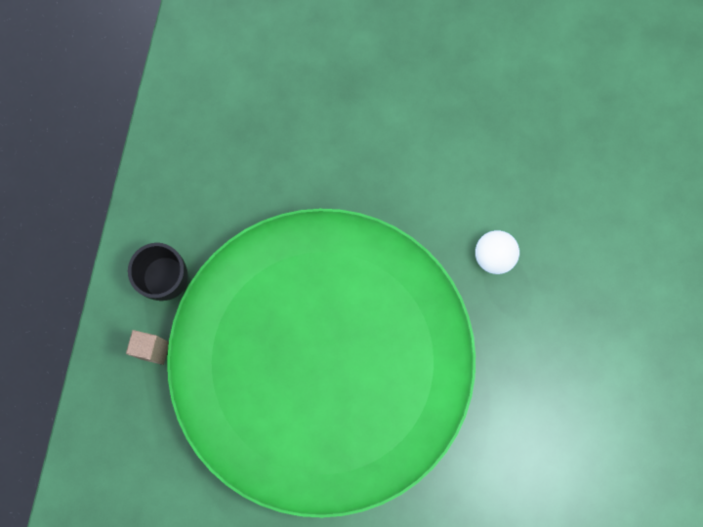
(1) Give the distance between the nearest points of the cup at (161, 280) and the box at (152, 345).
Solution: Approx. 3.2 centimeters
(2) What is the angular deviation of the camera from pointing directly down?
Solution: Approx. 11 degrees
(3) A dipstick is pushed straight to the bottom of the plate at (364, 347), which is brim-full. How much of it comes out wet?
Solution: Approx. 2.5 centimeters
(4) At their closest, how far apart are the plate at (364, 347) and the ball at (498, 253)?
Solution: Approx. 3.1 centimeters
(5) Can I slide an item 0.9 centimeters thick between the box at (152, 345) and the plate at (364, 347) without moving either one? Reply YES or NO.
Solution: NO
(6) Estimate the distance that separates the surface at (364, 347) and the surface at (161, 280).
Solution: Approx. 20.0 centimeters
